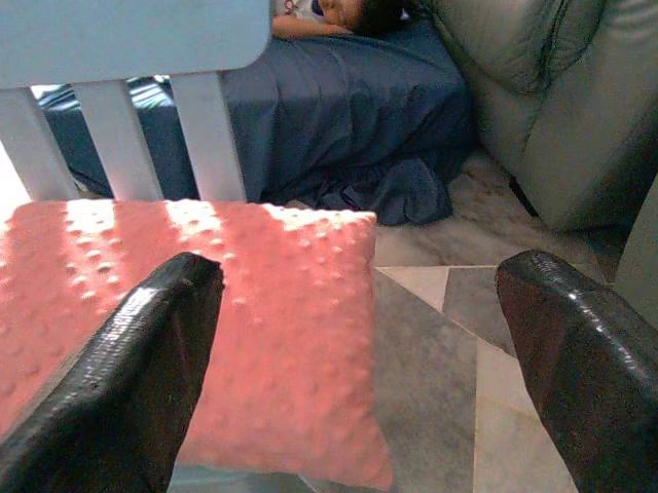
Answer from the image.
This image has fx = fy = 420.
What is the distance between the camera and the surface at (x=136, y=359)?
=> about 61 mm
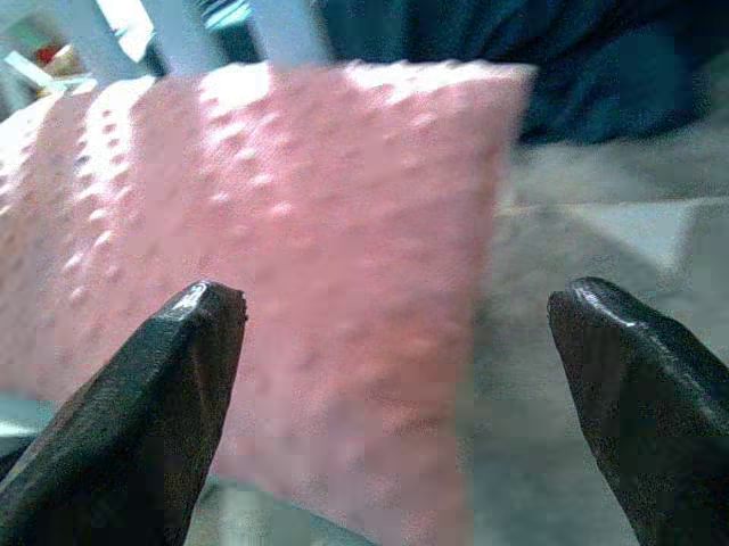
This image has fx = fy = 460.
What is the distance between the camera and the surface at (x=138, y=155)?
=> about 206 mm
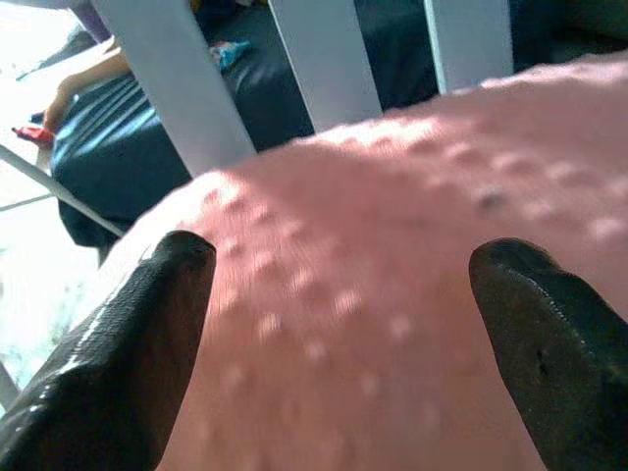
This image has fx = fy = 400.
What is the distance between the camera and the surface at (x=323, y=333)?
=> about 114 mm
